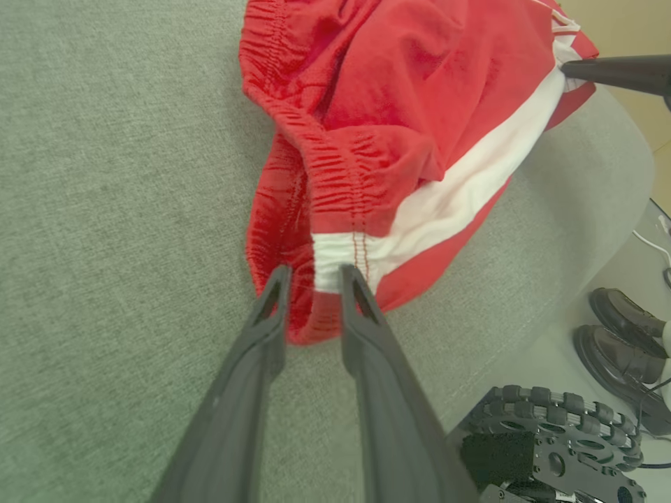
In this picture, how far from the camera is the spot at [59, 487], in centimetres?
Roughly 8.9 cm
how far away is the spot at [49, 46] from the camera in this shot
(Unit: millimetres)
Roughly 150 mm
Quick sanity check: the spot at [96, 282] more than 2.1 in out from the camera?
Yes
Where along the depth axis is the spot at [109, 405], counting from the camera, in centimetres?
Roughly 10.3 cm
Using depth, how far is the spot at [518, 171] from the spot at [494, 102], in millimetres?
Roughly 85 mm
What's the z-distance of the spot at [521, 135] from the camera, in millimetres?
Roughly 205 mm
